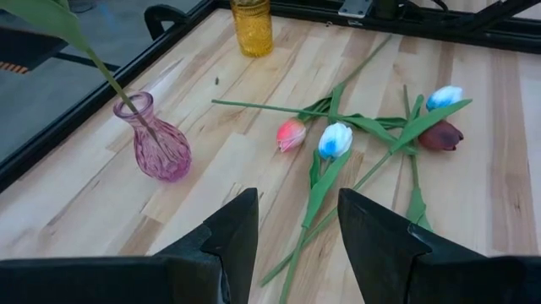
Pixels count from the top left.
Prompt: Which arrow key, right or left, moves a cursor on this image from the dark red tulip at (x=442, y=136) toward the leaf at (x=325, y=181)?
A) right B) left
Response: B

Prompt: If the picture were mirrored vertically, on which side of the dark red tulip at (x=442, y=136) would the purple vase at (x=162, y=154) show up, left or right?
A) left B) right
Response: A

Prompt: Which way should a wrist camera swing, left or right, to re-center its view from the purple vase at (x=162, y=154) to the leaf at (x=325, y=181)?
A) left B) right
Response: B

